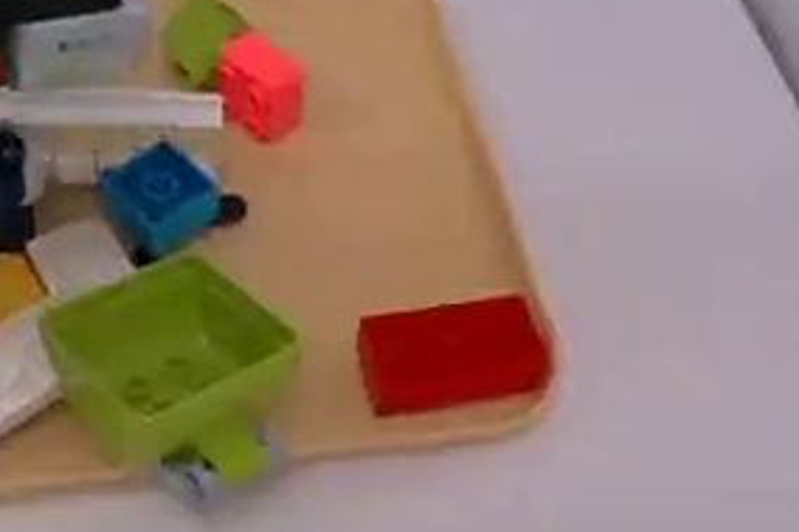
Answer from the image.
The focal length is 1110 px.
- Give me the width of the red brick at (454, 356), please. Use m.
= 0.036
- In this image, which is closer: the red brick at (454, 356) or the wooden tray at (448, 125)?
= red brick
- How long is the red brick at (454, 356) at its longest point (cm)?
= 7.0
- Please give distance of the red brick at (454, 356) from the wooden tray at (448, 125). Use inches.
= 5.5
